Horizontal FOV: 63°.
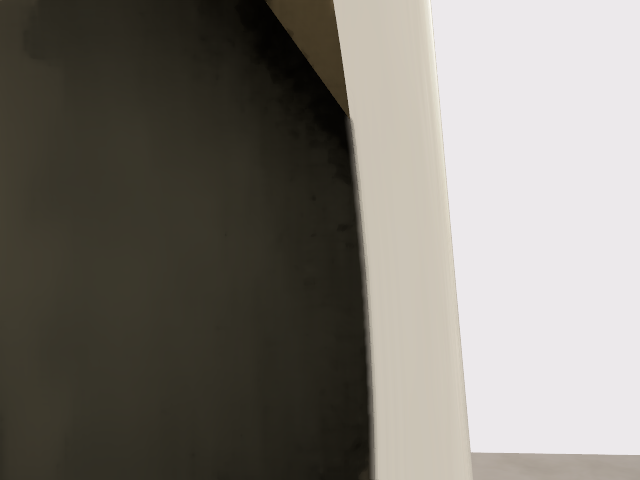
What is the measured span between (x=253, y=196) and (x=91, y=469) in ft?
0.334

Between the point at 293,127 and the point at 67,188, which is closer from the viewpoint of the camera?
the point at 67,188

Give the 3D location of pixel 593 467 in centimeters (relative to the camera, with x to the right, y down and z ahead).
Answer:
(136.6, 113.6, 258.1)

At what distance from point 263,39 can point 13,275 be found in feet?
0.485

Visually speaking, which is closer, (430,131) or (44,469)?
(44,469)

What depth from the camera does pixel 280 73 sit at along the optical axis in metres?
0.215

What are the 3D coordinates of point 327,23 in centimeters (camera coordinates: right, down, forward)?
(0.2, -6.5, 15.4)

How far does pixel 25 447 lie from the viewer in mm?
76

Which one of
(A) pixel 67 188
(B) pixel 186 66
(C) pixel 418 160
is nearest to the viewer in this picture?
(C) pixel 418 160

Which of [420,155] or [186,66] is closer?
[420,155]

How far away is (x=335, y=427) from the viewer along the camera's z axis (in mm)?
253

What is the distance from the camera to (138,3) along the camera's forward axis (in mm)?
116

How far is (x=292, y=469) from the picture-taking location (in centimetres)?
18.8

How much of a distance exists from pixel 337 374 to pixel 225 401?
0.437ft

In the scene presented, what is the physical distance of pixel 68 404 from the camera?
0.085 metres

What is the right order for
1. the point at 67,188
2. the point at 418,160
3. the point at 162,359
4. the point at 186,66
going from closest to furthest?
1. the point at 418,160
2. the point at 67,188
3. the point at 162,359
4. the point at 186,66

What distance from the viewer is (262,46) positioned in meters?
0.196

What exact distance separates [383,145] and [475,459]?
10.268 feet

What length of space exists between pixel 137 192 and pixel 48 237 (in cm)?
2.7

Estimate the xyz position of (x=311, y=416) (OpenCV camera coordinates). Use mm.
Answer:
(-4, 74, 216)

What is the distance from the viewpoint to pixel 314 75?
0.274 meters

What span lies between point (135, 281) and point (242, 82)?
0.300ft

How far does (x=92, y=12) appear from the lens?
10.0cm
